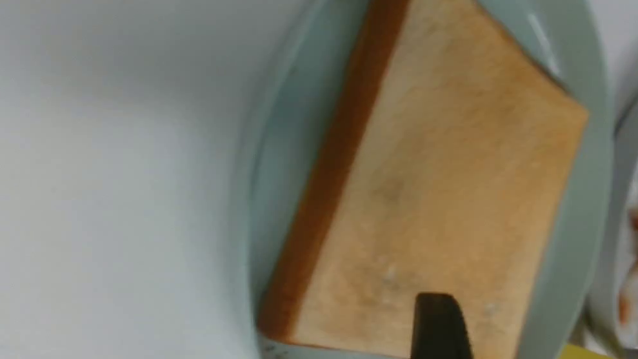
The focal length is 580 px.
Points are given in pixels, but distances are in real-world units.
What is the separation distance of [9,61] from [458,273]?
14.3 cm

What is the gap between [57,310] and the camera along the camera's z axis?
135 mm

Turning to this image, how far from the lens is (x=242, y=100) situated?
0.157 metres

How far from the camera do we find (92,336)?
141 millimetres

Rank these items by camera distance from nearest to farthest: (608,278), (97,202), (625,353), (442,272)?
(97,202) → (442,272) → (608,278) → (625,353)

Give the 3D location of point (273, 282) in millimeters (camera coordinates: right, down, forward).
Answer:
(-13, 29, 162)

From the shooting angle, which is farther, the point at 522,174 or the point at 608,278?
the point at 608,278

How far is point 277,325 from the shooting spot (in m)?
0.156

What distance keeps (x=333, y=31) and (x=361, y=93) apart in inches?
0.74

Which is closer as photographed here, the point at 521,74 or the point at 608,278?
the point at 521,74

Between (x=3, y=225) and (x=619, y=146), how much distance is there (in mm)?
266

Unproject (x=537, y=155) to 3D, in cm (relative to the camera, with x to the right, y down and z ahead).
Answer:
(8.2, -0.9, 21.7)

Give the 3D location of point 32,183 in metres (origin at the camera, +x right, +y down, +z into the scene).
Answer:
(-0.061, 0.001, 0.128)

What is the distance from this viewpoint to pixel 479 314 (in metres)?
0.206

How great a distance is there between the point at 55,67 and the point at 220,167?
46 mm

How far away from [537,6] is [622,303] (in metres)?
0.186

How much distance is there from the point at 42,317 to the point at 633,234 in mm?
300

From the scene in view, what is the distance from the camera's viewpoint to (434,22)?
0.170 meters

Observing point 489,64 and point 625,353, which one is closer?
point 489,64

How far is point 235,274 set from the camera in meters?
0.157

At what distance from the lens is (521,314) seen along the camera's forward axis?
22.3 centimetres

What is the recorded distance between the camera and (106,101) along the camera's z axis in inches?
5.31

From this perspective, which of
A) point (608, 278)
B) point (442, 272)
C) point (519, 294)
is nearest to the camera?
point (442, 272)
